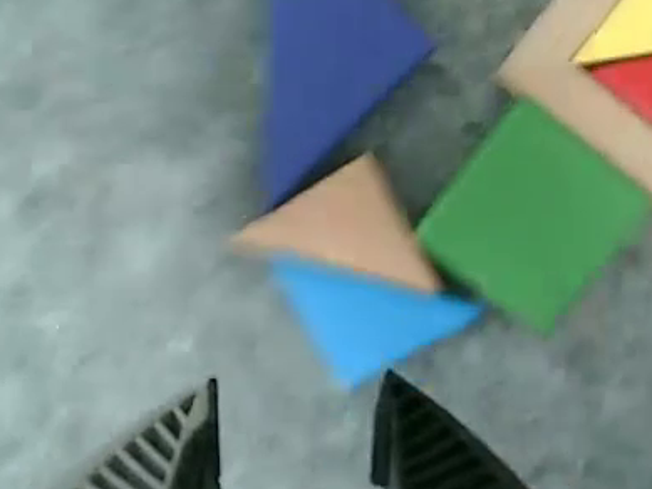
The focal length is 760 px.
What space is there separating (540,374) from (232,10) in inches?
4.01

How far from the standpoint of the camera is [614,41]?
15.0 cm

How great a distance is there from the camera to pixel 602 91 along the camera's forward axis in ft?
0.505

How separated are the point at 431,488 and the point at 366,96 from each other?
83mm

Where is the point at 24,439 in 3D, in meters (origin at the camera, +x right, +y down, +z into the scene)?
(-0.075, 0.049, 0.184)

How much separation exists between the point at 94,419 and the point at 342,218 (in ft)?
0.264

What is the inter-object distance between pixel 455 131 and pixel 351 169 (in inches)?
0.94

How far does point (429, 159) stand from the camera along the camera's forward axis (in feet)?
0.543

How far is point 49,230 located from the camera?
0.175 m

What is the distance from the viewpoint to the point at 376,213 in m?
0.158

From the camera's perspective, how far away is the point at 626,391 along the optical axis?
16.7 cm

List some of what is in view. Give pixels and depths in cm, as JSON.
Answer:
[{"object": "tan triangle", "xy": [342, 223], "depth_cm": 15.9}, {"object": "light blue triangle", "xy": [367, 324], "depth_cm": 16.3}]

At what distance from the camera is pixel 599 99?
0.154m

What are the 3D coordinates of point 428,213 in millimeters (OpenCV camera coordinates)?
(21, -6, 160)

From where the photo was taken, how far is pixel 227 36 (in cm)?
16.4
